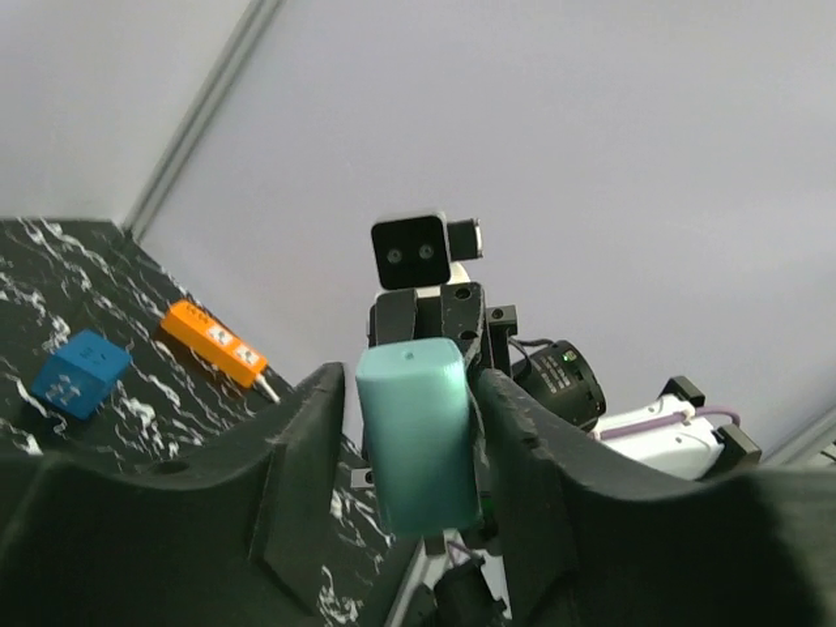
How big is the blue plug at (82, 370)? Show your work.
Real size ≈ 8.1 cm
Endpoints: (59, 407), (103, 339)
Size in pixels = sqrt((103 - 59)^2 + (407 - 339)^2) = 81 px
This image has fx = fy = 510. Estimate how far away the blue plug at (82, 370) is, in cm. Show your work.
Depth = focal length * real size / size in pixels = 510 * 8.1 / 81 = 51.0 cm
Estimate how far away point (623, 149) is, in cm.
71.6
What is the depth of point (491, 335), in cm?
26.2
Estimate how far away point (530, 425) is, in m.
0.10
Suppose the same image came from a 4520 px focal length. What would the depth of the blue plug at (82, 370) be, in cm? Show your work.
Depth = focal length * real size / size in pixels = 4520 * 8.1 / 81 = 452.0 cm
